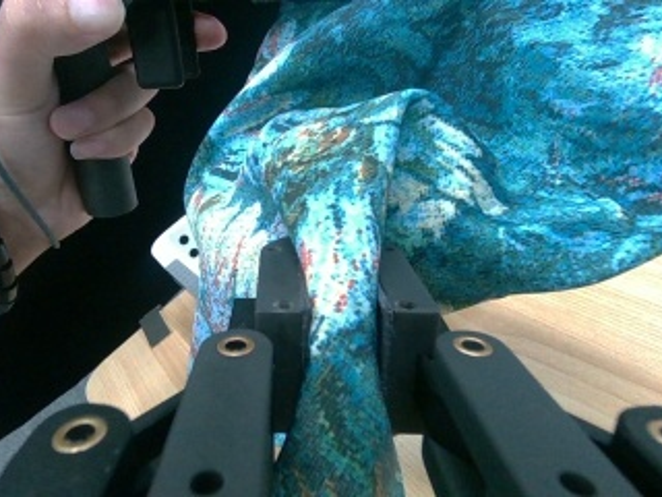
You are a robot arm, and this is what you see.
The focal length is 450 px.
Input: Say the depth of the cloth at (338, 257).
Output: The cloth at (338, 257) is at a depth of 91 millimeters.
Input: Say the depth of point (387, 290).
Output: Point (387, 290) is at a depth of 89 millimeters.
Input: Say the depth of point (315, 224).
Output: Point (315, 224) is at a depth of 96 millimeters.
Input: Say the depth of point (301, 274).
Output: Point (301, 274) is at a depth of 94 millimeters.
Input: Say the depth of point (327, 216).
Output: Point (327, 216) is at a depth of 96 millimeters.
Input: Say the depth of point (394, 408).
Output: Point (394, 408) is at a depth of 86 millimeters.
